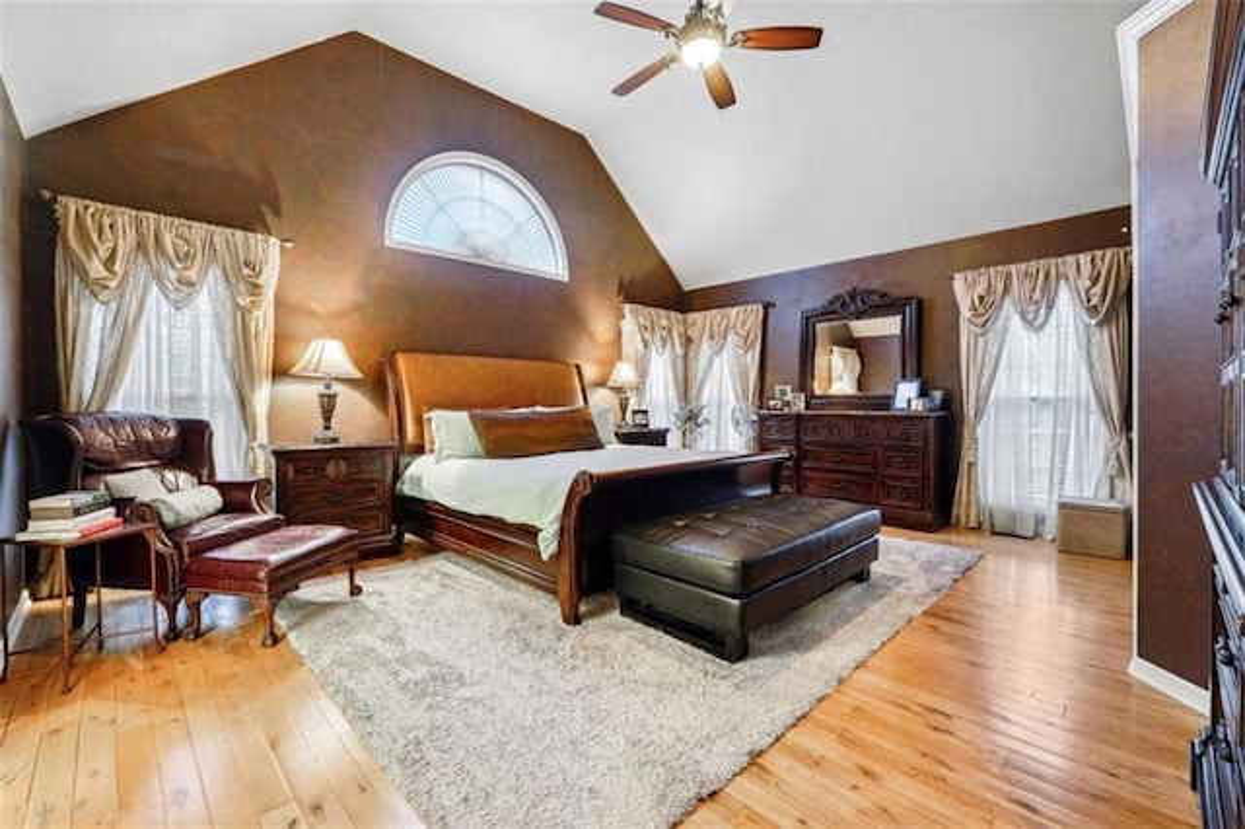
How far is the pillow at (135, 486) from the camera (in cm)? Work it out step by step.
Edge pixels: (103, 487), (161, 478)
Actual span ~ 30.1 cm
Apparent span = sqrt((161 - 103)**2 + (487 - 478)**2) = 59 px
Focal length ~ 530 px
Distance from the camera = focal length * actual span / apparent span = 530 * 30.1 / 59 = 270.4 cm
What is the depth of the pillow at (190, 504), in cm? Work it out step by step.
Edge pixels: (157, 516), (221, 494)
Actual span ~ 34.8 cm
Apparent span = sqrt((221 - 157)**2 + (516 - 494)**2) = 68 px
Distance from the camera = focal length * actual span / apparent span = 530 * 34.8 / 68 = 271.2 cm
